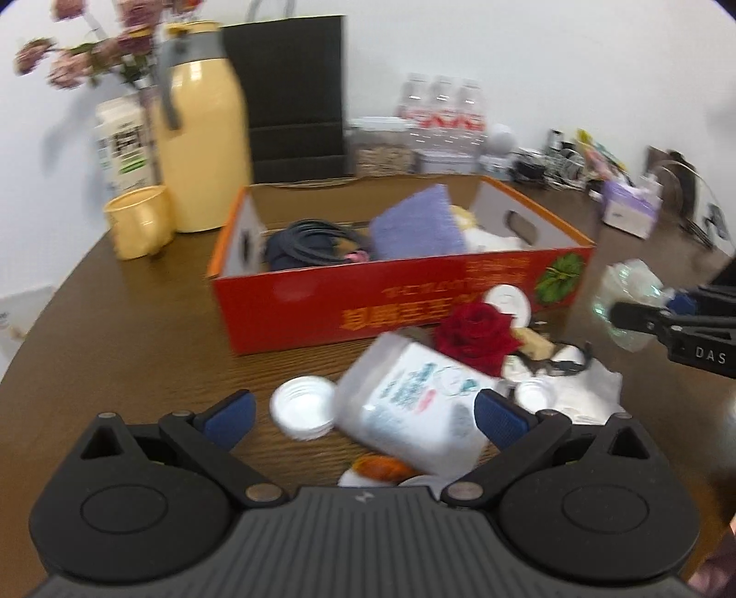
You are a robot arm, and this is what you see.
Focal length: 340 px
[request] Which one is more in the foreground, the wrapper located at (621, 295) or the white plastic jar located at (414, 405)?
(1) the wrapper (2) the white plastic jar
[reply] 2
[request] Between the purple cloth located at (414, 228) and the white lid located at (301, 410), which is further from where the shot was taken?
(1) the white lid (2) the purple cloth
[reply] 2
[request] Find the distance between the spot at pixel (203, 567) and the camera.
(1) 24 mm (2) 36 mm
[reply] 2
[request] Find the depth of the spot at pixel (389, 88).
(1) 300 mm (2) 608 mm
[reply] 2
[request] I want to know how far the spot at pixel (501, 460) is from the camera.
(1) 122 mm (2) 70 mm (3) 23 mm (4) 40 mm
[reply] 2
